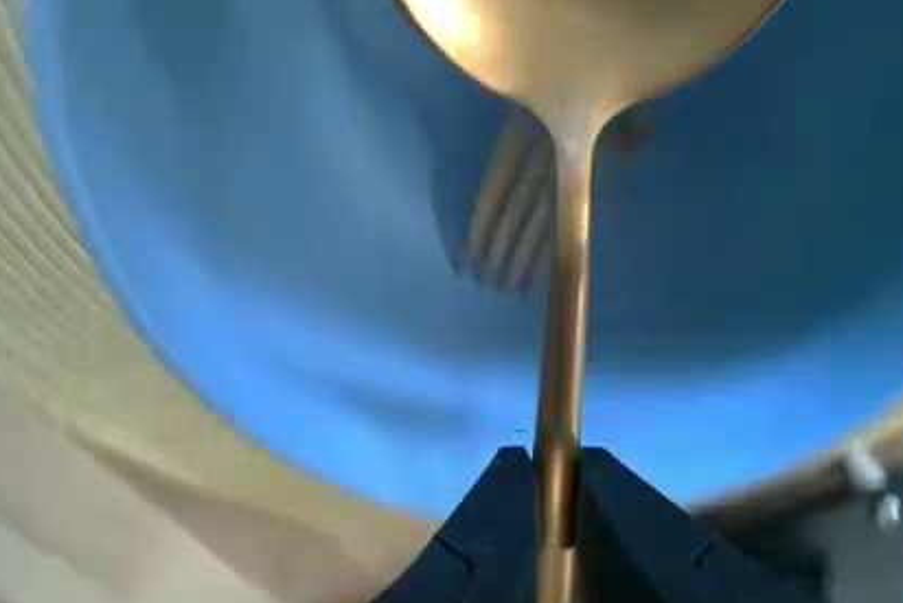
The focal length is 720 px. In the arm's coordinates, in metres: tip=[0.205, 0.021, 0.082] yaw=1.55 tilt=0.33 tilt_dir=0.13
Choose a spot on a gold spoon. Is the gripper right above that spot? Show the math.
Gold spoon: at (588, 12)
Where the gripper would land: (522, 226)
Offset right in the picture ≈ 0.005 m
Offset up in the picture ≈ 0.057 m
Picture right, in the arm's axes = (cos(yaw), sin(yaw)) = (cos(1.55), sin(1.55)) = (0.021, 1.000)
Picture up, in the arm's axes = (-sin(yaw), cos(yaw)) = (-1.000, 0.021)
Move = offset right * picture right + offset up * picture up = 0.005 * (0.021, 1.000) + 0.057 * (-1.000, 0.021) = (-0.057, 0.006) m
Goal = tip + move = (0.205, 0.021) + (-0.057, 0.006) = (0.148, 0.027) m
Distance to move = sqrt((-0.057)^2 + 0.006^2) = 0.057 m
Lined up (within 0.02 m)? 0.057 >= 0.02, so no
